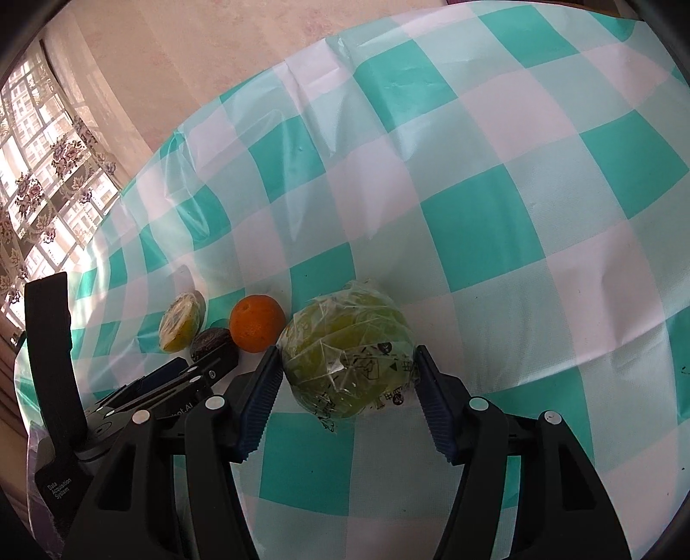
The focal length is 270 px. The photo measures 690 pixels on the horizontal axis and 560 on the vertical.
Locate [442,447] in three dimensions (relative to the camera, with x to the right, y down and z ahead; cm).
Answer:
(2.9, 5.0, 6.7)

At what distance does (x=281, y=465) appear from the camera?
0.12 m

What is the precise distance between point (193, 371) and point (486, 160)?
228 millimetres

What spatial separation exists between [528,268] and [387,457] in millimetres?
116

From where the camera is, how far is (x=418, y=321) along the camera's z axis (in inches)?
5.56

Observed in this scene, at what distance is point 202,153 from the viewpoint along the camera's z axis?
20.2cm

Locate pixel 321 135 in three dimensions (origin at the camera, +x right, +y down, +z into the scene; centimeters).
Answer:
(-2.0, -11.4, 17.8)

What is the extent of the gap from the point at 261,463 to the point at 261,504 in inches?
1.05

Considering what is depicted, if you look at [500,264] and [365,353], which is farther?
[500,264]

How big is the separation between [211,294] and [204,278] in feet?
0.07

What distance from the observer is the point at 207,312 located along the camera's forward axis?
9.88 inches

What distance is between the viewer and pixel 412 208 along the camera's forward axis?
0.15m

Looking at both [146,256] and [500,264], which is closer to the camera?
[500,264]

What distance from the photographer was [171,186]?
223 mm

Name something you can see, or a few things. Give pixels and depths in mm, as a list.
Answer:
- dark fruit [211,341]: 182 mm
- wrapped green fruit [349,366]: 90 mm

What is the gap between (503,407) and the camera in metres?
0.10

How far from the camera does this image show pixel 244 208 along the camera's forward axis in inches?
8.72

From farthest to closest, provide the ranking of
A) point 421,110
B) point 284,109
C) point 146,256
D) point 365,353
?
point 146,256 > point 284,109 > point 421,110 > point 365,353
